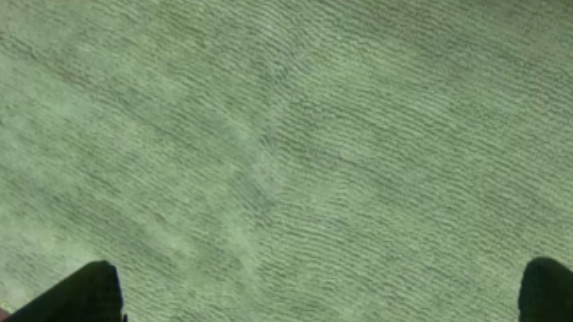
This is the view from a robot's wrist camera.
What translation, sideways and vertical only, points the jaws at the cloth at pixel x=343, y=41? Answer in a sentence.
Lining the jaws up with the cloth at pixel x=343, y=41 requires a translation of 0.010 m right and 0.007 m up.

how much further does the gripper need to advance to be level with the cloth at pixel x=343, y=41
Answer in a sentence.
To be level with the cloth at pixel x=343, y=41, the gripper must still advance 0.111 m.

